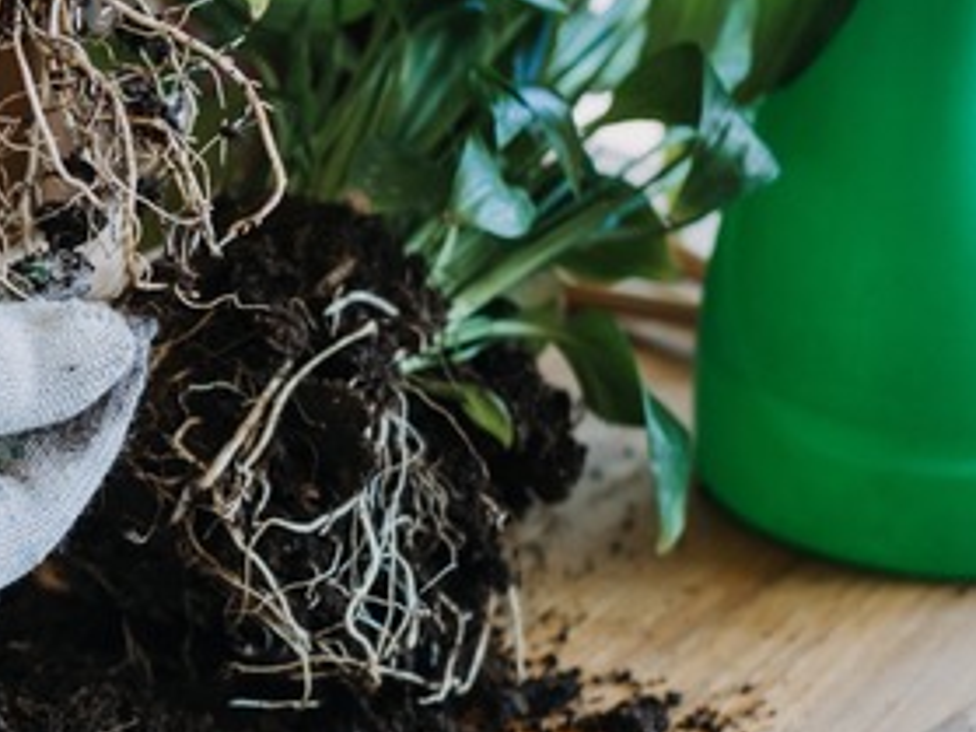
In this image, the depth of the plant root @ (320,474) is roughly 0.998 m.
The photo places pixel (435,124) at a depth of 1.053 m.
Measured from the camera, pixel (404,211) is 1.032 m away.
Measured from the camera, pixel (323,579) is 0.985 m away.
